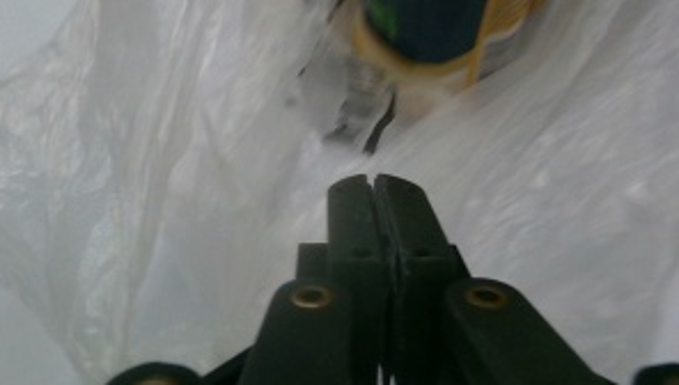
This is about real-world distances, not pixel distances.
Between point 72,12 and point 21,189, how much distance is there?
0.091 meters

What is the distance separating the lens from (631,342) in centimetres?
15.2

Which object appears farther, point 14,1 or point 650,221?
point 14,1

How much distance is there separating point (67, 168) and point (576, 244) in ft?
0.554

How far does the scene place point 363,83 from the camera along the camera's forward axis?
171 millimetres

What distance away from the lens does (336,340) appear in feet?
0.210

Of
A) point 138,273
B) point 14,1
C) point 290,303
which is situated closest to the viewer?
point 290,303

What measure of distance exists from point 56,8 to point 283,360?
215mm

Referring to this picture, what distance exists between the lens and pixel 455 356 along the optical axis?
0.226 ft

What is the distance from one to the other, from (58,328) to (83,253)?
0.023 m

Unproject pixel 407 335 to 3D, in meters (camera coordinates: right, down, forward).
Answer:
(0.010, 0.022, 0.078)

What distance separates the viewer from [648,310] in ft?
0.516

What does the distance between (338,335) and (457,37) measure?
0.111 m

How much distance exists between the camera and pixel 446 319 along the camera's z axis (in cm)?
7.1

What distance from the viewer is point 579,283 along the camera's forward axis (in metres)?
0.160

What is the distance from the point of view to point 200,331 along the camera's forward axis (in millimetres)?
145

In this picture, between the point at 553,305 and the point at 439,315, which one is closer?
the point at 439,315

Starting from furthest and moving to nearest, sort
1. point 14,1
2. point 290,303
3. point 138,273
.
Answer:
point 14,1, point 138,273, point 290,303

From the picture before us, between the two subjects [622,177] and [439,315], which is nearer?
[439,315]

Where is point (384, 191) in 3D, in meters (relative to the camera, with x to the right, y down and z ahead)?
(0.009, 0.000, 0.101)

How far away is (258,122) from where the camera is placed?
17.7 cm

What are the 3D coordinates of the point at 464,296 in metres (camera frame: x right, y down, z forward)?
(0.018, 0.015, 0.072)

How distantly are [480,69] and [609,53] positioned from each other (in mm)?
76
